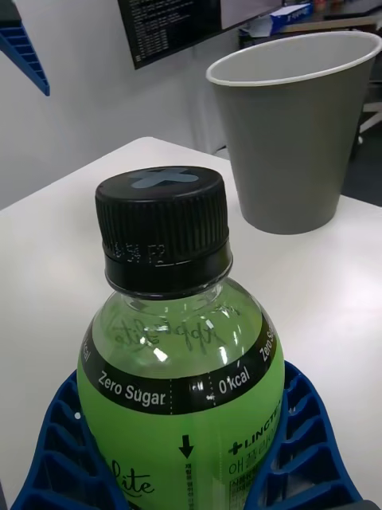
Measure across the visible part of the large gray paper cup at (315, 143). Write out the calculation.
Actual size ≈ 26.8 cm
Endpoints: (288, 37), (334, 212)
Size in pixels = √((334 − 288)² + (212 − 37)²) = 181 px
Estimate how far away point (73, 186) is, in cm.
77.8
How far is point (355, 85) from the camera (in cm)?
33.3
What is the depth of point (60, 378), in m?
0.379
